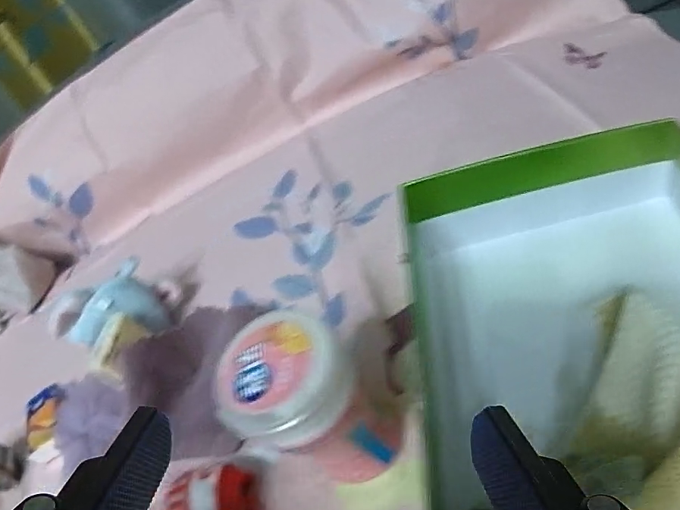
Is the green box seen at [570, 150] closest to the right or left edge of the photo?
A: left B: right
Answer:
B
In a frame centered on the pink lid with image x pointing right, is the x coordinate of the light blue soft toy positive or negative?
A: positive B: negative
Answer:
B
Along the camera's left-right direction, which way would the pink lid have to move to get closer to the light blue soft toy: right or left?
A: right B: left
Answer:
B
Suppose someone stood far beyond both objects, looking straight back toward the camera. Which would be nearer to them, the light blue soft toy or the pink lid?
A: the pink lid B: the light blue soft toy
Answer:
B
